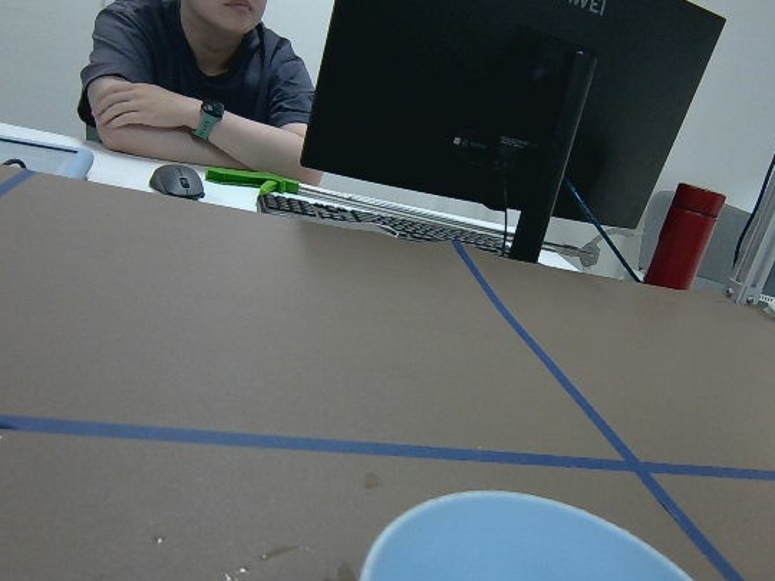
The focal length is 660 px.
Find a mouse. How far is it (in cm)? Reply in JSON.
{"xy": [175, 181], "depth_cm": 98.2}
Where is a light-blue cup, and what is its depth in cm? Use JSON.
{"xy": [481, 575], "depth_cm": 15.4}
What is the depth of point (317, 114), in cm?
73.1
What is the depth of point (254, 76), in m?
1.211
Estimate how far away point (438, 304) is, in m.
0.532
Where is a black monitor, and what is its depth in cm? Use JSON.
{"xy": [475, 88], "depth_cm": 78.3}
